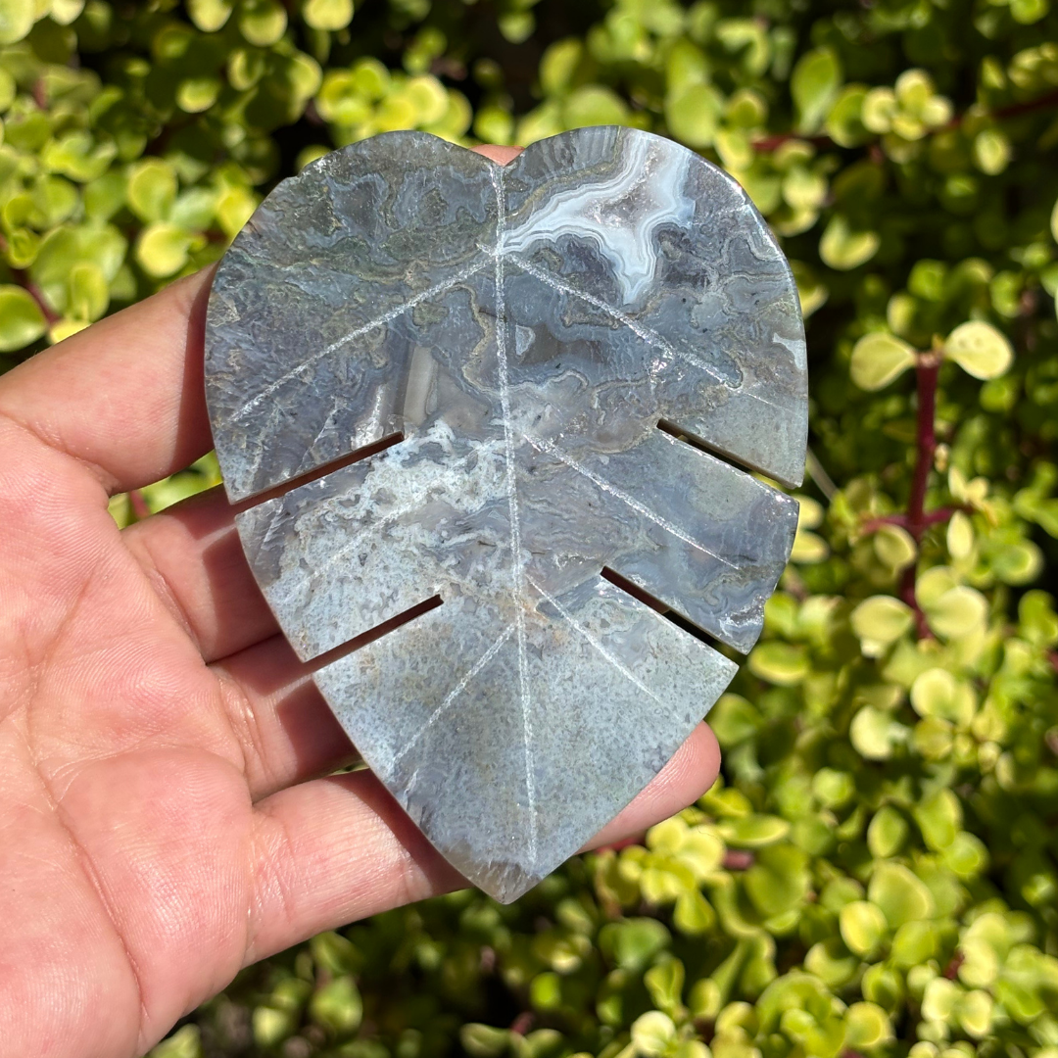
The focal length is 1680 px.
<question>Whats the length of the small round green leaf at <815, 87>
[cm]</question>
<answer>1.4</answer>
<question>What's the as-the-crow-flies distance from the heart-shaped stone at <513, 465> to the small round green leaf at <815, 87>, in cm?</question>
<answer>8.5</answer>
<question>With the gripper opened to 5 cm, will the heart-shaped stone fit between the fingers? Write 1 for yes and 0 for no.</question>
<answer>0</answer>
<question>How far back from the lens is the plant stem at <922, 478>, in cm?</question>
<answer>26.0</answer>
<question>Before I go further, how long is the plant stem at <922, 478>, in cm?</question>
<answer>4.4</answer>
